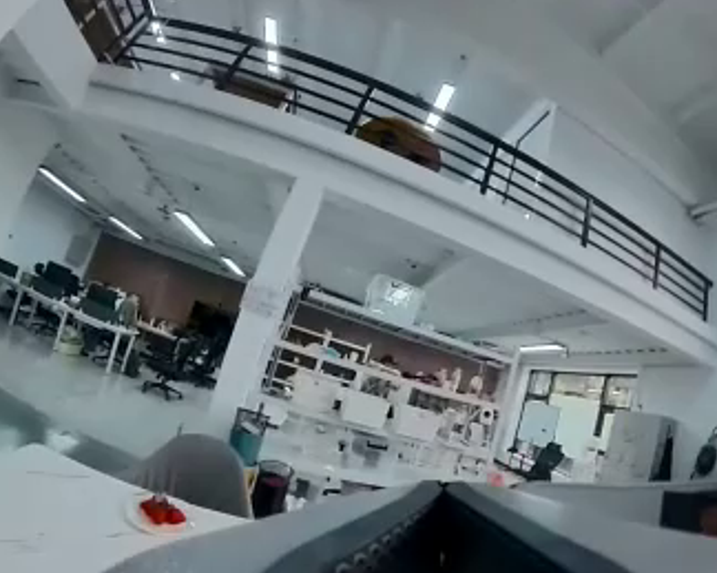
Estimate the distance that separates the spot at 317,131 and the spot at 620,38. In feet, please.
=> The 3D distance between the spot at 317,131 and the spot at 620,38 comes to 13.9 feet.
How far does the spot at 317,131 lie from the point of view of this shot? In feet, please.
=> The z-distance from the camera to the spot at 317,131 is 8.6 feet.
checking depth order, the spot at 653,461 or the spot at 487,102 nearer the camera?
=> Of the two, the spot at 653,461 and the spot at 487,102, the one nearest the camera is the spot at 653,461.
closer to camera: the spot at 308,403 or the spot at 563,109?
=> From the camera's viewpoint, the closer of the spot at 308,403 and the spot at 563,109 is the spot at 308,403.
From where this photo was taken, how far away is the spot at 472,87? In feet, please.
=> The camera is separated from the spot at 472,87 by 16.3 feet.
